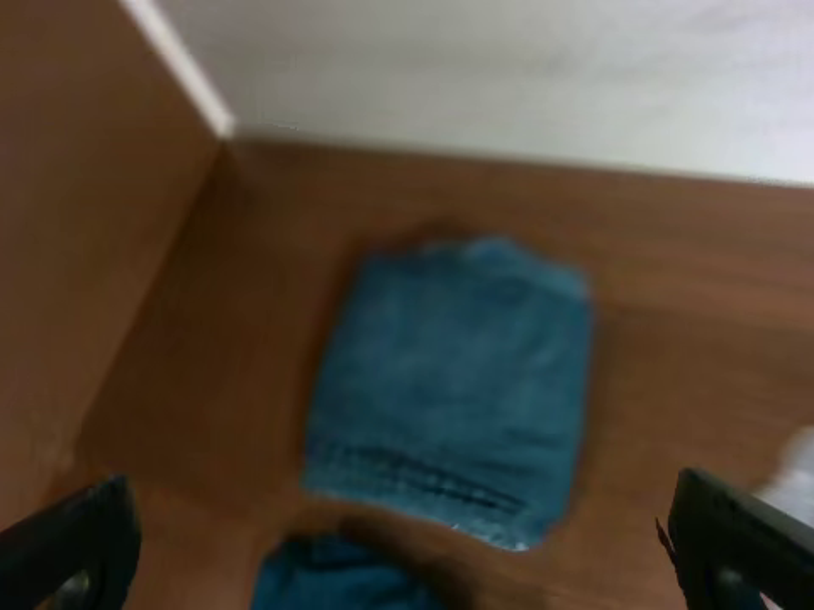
The vertical direction in the picture that takes the dark fabric at x=323, y=573 to the blue cloth at x=446, y=431 is up.
If the robot picked up the dark fabric at x=323, y=573, it would carry it to the blue cloth at x=446, y=431 by moving it to the right in the frame.
